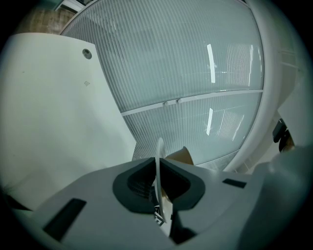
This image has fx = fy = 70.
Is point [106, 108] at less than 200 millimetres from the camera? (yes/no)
no
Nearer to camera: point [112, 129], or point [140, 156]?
point [112, 129]
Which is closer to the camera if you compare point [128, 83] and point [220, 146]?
point [128, 83]
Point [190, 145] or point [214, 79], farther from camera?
point [190, 145]
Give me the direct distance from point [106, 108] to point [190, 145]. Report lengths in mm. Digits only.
864
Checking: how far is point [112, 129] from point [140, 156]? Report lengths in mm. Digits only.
641
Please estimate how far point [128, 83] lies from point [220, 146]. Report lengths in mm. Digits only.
1321
